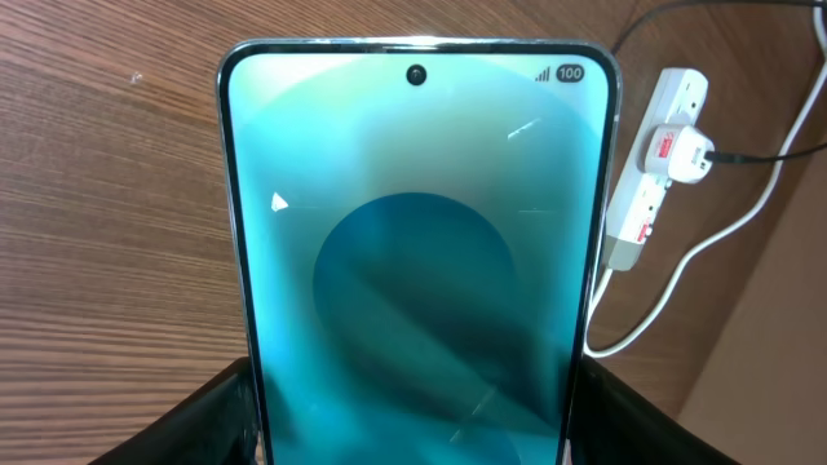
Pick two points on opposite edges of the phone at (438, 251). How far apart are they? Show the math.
Physical span ≈ 7.2 cm
Edge pixels: (237, 251), (598, 251)
Span in the image = 598 − 237 = 361 px
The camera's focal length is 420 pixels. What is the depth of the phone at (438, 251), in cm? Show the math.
Depth = focal length × physical span ÷ span in the image = 420 × 7.2 ÷ 361 = 8.4 cm
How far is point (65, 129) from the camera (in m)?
0.203
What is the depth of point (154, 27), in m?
0.208
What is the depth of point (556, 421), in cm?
8.6
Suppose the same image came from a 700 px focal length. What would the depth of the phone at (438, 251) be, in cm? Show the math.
Depth = focal length × physical span ÷ span in the image = 700 × 7.2 ÷ 361 = 14.0 cm
